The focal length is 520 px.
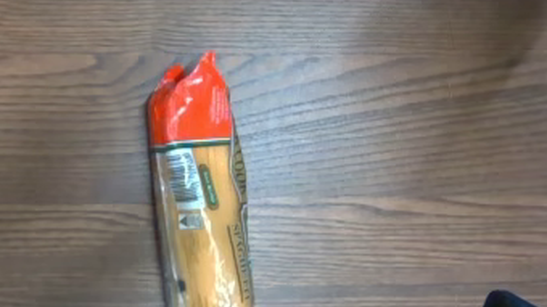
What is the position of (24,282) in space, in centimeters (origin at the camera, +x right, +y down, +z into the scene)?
(-19.6, 10.3, 39.2)

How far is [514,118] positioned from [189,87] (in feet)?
0.964

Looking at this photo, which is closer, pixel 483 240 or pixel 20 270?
pixel 20 270

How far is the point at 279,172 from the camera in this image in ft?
1.448

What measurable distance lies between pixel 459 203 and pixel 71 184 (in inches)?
12.85

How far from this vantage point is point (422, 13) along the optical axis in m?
0.475

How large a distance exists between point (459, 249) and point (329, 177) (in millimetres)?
128

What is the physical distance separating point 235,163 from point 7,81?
0.197m

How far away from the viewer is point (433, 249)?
18.44 inches

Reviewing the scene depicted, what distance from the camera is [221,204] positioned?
0.380 m

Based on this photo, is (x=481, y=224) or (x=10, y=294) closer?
(x=10, y=294)

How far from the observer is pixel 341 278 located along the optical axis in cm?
45.0

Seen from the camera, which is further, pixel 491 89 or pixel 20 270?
pixel 491 89

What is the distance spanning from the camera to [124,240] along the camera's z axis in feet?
1.348

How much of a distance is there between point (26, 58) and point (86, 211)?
0.134 meters

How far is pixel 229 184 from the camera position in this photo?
0.388 metres

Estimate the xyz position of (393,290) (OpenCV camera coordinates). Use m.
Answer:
(0.098, 0.114, 0.459)

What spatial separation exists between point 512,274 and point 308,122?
0.219 m

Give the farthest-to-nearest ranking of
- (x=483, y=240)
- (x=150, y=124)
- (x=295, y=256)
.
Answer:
(x=483, y=240), (x=295, y=256), (x=150, y=124)

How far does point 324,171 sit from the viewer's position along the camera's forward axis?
0.450 metres

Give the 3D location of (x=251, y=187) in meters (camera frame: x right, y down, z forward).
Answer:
(-0.019, 0.028, 0.436)

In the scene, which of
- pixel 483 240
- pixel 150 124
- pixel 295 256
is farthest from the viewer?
pixel 483 240

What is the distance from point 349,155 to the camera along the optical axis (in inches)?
17.93
